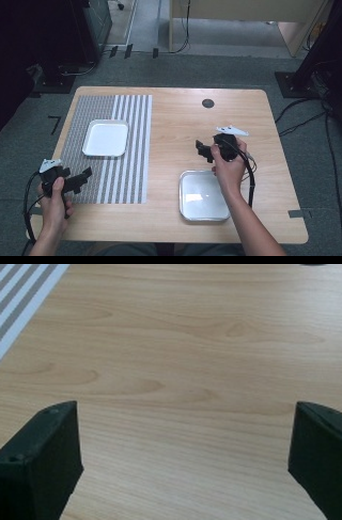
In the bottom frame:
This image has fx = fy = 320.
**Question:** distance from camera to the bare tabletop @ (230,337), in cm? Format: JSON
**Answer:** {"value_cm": 22.9}

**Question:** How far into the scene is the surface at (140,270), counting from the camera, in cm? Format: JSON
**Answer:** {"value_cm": 29.6}

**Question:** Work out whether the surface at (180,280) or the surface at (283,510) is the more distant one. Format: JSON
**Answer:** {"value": "surface at (180,280)"}

